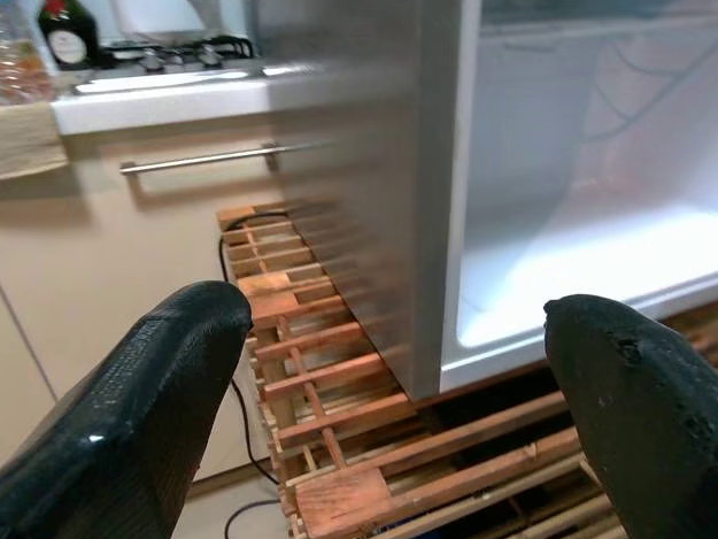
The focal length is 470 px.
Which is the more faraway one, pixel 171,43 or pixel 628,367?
pixel 171,43

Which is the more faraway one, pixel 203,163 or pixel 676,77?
pixel 203,163

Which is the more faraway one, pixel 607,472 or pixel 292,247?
pixel 292,247

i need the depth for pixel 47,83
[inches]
21.1 inches

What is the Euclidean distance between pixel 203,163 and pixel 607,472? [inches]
23.7 inches

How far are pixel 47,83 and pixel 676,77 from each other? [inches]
26.8 inches

